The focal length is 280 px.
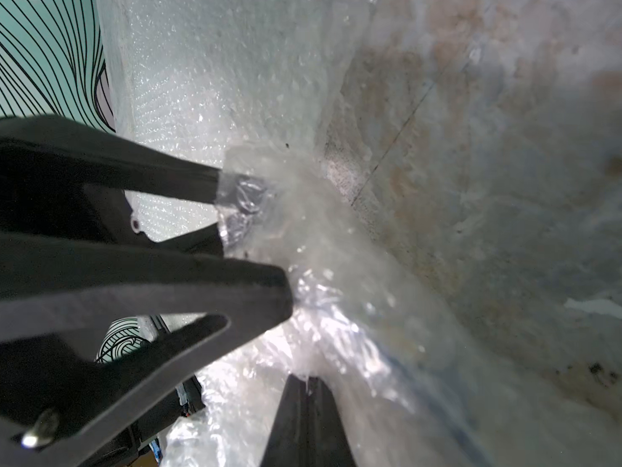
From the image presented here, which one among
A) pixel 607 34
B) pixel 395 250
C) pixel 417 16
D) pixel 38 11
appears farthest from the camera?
pixel 38 11

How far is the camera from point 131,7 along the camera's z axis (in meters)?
0.282

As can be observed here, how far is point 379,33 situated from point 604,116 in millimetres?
67

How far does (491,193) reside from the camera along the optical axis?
0.086 m

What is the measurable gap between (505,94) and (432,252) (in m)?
0.049

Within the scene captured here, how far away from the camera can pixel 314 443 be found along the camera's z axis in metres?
0.068

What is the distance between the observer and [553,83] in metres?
0.071

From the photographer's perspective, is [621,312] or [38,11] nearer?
[621,312]

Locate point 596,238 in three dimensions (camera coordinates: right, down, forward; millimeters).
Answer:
(70, 1, 72)

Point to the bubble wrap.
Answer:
(329, 328)

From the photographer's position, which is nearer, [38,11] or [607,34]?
[607,34]

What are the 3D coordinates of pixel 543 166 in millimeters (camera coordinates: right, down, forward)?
(61, -16, 76)

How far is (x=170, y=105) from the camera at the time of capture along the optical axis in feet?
0.799

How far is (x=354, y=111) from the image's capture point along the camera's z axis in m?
0.112

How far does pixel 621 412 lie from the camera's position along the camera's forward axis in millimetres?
76

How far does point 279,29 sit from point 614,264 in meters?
0.145

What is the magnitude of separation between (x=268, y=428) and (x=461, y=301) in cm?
9.7

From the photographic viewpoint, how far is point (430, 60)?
89mm
